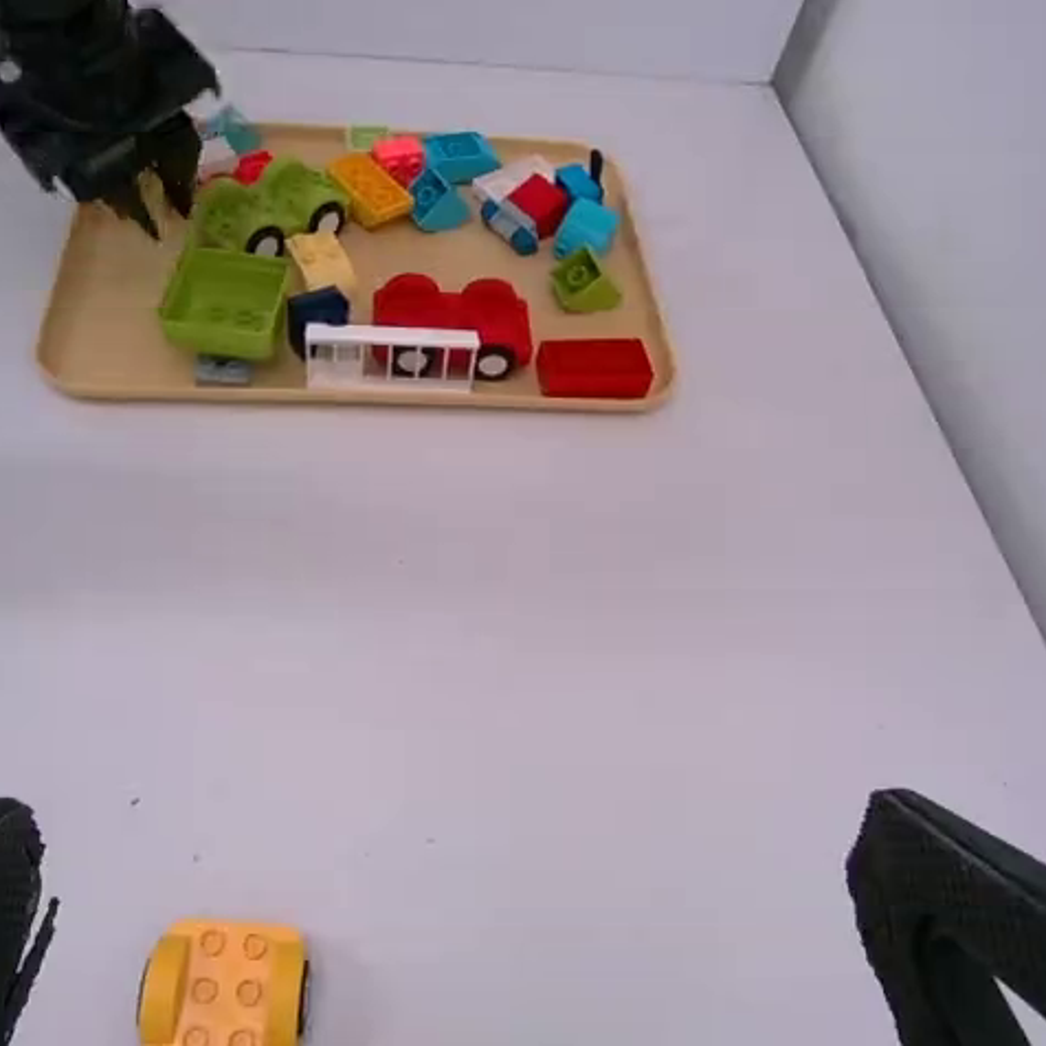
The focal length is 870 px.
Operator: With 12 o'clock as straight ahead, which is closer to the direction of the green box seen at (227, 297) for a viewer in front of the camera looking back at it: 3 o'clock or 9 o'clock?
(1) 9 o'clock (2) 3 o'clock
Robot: 2
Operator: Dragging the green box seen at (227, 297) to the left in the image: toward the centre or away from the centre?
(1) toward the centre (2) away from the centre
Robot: 2
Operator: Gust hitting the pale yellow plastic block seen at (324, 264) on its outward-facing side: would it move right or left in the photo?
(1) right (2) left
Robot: 1
